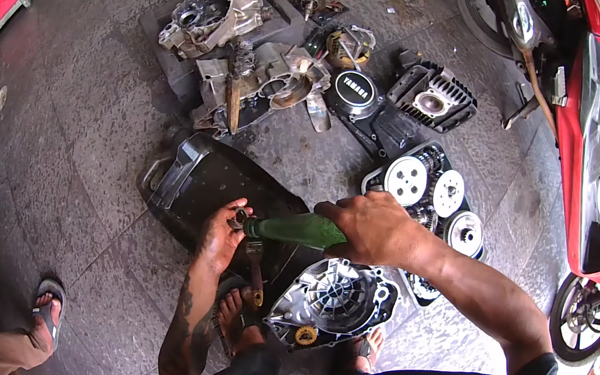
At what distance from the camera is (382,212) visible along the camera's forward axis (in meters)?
0.276

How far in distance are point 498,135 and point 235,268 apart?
0.914 metres

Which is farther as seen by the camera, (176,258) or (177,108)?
(177,108)

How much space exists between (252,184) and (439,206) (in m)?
0.419

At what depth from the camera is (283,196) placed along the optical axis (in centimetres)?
54.0

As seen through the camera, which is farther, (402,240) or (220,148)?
(220,148)

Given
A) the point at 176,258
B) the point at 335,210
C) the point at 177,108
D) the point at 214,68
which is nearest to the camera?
the point at 335,210

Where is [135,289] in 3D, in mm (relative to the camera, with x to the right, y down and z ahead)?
(-374, 227, 473)

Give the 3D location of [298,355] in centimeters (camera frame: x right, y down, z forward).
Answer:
(-0.1, 38.2, 51.0)

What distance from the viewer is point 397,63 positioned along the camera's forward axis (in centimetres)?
64.5

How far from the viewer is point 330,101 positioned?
58.4 centimetres

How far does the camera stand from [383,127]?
22.86 inches

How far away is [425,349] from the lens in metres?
0.550

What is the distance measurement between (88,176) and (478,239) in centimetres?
97.3

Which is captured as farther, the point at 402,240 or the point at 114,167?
the point at 114,167

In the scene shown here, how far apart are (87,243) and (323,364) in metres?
0.641

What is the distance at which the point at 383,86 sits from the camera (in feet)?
2.098

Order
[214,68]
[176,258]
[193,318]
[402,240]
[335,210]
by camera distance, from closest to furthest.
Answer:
[402,240]
[335,210]
[193,318]
[214,68]
[176,258]

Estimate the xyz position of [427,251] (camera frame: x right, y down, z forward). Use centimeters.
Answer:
(13.4, 6.4, 24.4)

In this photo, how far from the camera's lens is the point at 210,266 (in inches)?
14.58

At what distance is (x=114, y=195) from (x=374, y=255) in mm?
561

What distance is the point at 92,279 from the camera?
1.481 ft

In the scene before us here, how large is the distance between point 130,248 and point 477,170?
94.6 cm
